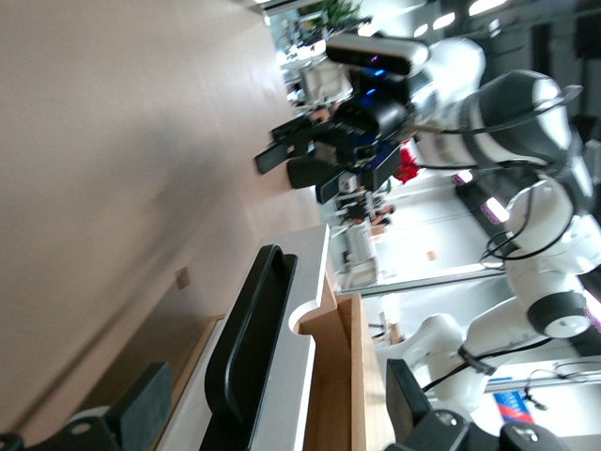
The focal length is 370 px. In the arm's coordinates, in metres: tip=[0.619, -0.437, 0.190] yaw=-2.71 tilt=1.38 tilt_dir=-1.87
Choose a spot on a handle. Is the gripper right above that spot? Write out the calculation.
Handle: at (249, 349)
Where the gripper would land: left of the image
Gap right in the image ≈ 0.049 m
Gap up in the image ≈ 0.036 m
Image right, in the arm's axes = (cos(yaw), sin(yaw)) = (cos(-2.71), sin(-2.71)) = (-0.908, -0.418)
Image up, in the arm's axes = (-sin(yaw), cos(yaw)) = (0.418, -0.908)
Move = gap right × image right + gap up × image up = 0.049 × (-0.908, -0.418) + 0.036 × (0.418, -0.908) = (-0.029, -0.053) m
Target = tip + move = (0.619, -0.437) + (-0.029, -0.053) = (0.590, -0.490) m
Distance to move = √((-0.029)² + (-0.053)²) = 0.060 m
Lined up (within 0.02 m)? 0.060 ≥ 0.02, so no
